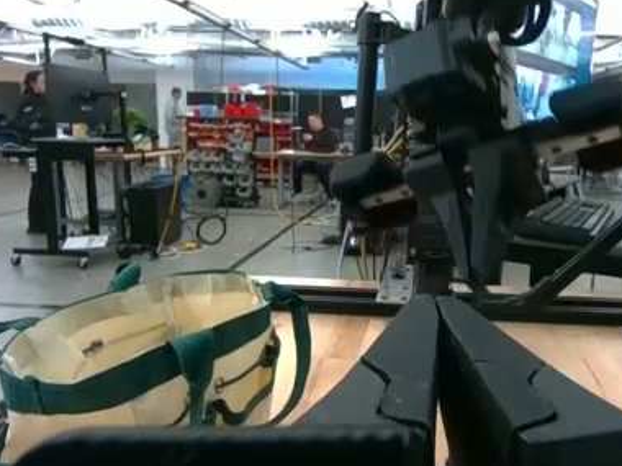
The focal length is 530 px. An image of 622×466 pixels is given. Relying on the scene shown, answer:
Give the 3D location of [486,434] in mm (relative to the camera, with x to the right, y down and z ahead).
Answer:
(23, 27, 67)

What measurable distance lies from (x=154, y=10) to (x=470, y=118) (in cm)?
490.4

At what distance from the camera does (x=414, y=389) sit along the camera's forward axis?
66 mm

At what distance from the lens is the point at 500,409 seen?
6.1 cm

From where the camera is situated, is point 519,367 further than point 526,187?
No

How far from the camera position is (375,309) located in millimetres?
715

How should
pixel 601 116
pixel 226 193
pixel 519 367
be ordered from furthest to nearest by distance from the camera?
pixel 226 193, pixel 601 116, pixel 519 367

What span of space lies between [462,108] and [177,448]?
0.283 meters

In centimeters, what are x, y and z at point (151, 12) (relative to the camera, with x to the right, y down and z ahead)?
(-131.7, -185.7, 463.9)

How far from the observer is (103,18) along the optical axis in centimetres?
465.9

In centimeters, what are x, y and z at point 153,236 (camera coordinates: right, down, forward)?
(-102.1, 2.0, 367.7)

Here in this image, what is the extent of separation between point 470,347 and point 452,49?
0.765ft

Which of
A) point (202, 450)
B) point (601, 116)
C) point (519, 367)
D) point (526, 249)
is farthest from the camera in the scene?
point (526, 249)

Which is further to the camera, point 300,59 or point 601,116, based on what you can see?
point 300,59

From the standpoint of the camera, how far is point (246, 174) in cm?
463.1

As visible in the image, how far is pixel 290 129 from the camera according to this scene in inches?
182.77

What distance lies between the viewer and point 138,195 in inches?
144.77

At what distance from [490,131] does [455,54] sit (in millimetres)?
48

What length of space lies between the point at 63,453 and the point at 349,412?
0.103 ft

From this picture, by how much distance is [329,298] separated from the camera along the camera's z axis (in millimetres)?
745

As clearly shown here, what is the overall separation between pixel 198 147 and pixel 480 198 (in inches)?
178.43

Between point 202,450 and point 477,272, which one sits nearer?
point 202,450

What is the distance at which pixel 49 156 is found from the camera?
11.993ft
